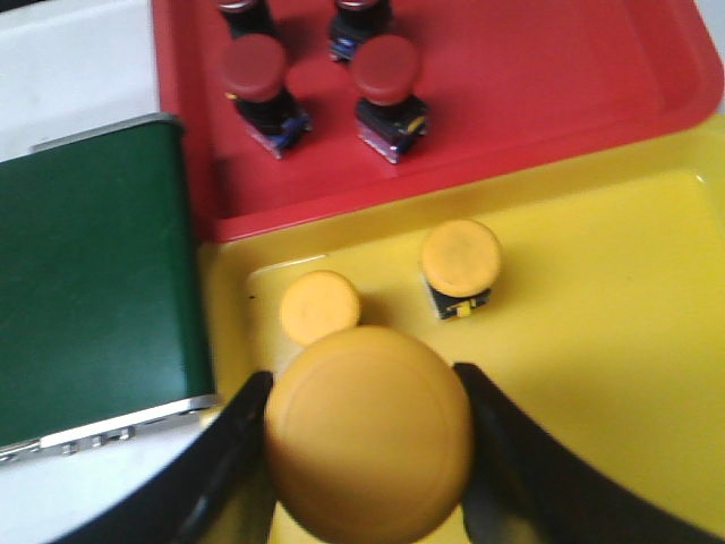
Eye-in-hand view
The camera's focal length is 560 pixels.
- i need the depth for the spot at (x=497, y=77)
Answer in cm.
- 36.4 cm
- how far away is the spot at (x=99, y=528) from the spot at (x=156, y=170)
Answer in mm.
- 254 mm
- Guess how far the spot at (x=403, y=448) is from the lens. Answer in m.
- 0.090 m
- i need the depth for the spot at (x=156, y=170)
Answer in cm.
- 29.5 cm
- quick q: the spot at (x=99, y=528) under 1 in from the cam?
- No
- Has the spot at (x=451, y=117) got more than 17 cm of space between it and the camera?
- Yes
